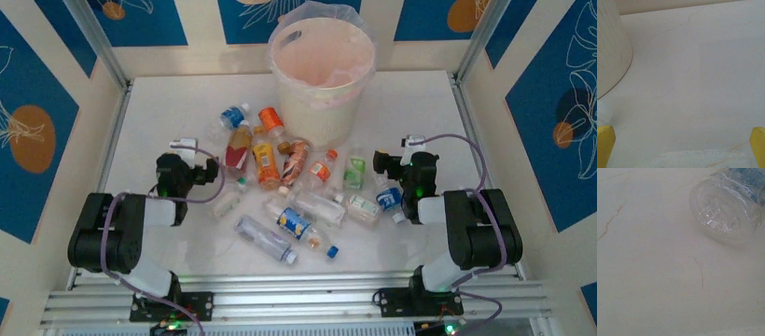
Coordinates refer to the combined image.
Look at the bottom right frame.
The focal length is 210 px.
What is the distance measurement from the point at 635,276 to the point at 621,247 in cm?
3.8

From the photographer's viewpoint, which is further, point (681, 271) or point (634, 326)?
point (681, 271)

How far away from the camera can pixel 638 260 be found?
0.20 m

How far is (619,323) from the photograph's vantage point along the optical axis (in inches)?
6.44

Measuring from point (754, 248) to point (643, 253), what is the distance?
0.339ft

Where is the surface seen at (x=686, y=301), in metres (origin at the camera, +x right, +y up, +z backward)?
(0.005, -0.039, -0.167)

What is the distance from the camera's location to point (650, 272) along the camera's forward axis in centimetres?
18.6

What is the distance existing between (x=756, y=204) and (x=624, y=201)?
15.4cm

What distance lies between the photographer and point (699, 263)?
0.609 ft

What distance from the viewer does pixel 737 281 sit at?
0.17m

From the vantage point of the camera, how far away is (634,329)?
0.524 ft

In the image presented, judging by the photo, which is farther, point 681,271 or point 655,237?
point 655,237

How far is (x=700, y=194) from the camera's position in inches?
6.91

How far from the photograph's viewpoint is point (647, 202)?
0.24 m

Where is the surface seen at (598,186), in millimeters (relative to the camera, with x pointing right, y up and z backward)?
(-106, 84, -267)

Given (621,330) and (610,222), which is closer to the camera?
(621,330)

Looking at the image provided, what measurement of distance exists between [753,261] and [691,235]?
0.06 metres
